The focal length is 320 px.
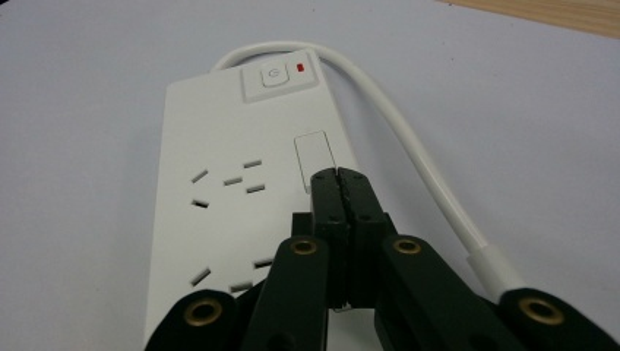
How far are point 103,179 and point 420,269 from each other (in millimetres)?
179

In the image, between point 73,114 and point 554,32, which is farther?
point 73,114

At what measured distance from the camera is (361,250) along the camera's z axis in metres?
0.074

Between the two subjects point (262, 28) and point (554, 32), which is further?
point (262, 28)

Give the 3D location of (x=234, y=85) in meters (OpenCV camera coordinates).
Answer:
(-0.039, -0.046, 0.164)

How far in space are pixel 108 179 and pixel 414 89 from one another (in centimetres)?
17.8

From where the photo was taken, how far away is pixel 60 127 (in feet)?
0.678

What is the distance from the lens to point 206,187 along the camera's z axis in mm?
131

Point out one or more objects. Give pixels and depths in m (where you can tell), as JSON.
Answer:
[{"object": "cable", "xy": [408, 138]}, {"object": "small red indicator", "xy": [301, 69], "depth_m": 0.161}, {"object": "square switch button", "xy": [271, 78], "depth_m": 0.159}, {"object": "small blank rectangular panel", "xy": [315, 157], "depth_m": 0.131}]

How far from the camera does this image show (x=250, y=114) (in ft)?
0.495

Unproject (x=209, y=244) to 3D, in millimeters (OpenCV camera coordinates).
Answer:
(-37, 26, 116)

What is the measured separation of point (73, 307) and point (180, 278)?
66mm

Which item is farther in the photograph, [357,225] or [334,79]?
[334,79]

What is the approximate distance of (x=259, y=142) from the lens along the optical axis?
0.460 ft

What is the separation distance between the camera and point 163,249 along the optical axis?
0.119 meters

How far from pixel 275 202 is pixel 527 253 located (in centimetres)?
9.9

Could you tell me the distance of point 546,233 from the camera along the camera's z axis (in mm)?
125

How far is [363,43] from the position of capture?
209 mm
